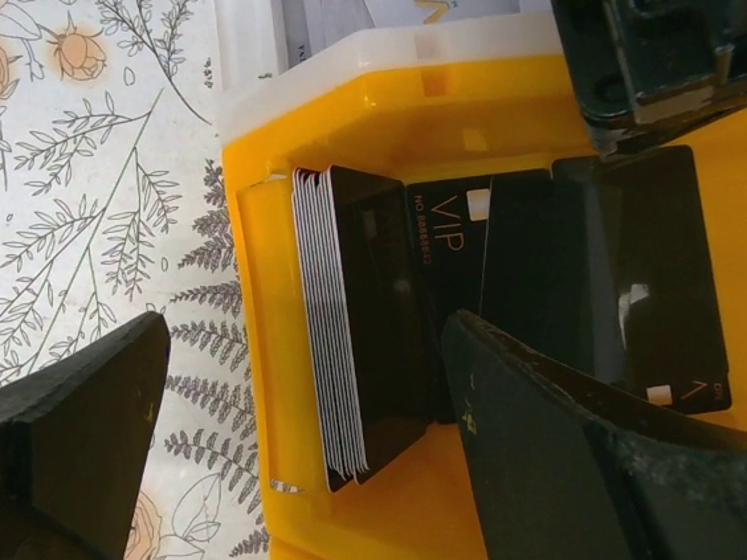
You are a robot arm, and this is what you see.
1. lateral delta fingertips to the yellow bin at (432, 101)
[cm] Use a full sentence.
To be in line with the yellow bin at (432, 101), the fingertips should slide 3 cm to the right.
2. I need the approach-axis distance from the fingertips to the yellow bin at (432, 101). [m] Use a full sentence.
Only counting the approach direction, the yellow bin at (432, 101) is forward of the fingertip plane by 0.04 m.
